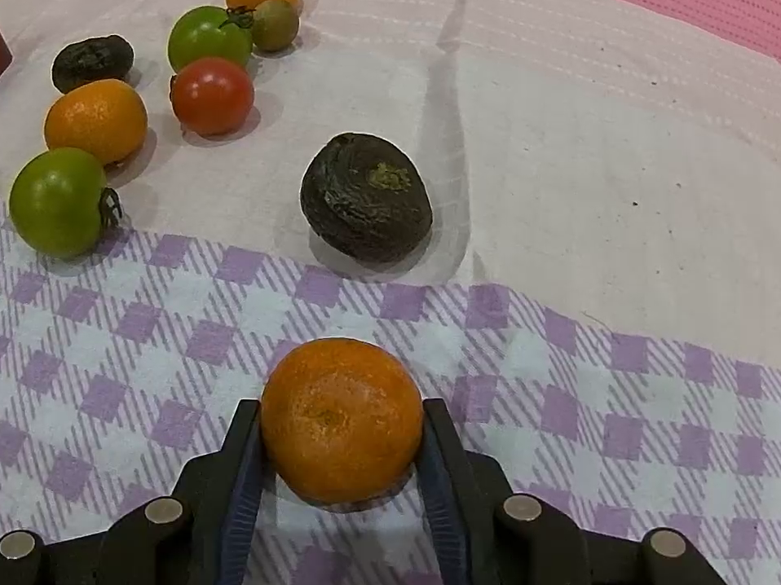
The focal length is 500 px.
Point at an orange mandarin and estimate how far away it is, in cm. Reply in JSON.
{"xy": [340, 421], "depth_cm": 9.7}
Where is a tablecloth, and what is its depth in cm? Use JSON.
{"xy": [627, 123], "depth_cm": 17.6}
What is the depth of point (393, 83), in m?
0.191
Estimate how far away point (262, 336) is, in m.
0.136
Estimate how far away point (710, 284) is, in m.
0.135
